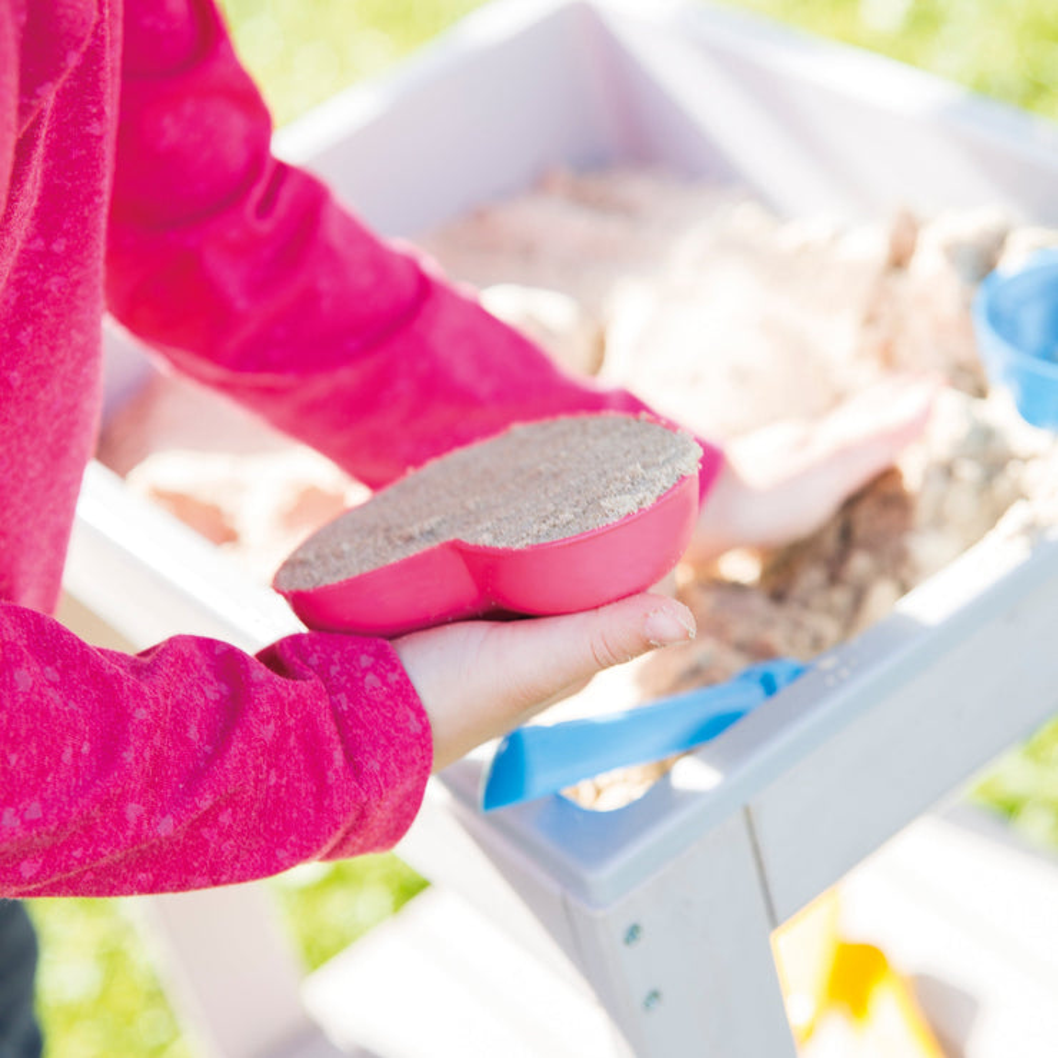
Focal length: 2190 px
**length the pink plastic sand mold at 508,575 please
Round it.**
roughly 11 centimeters

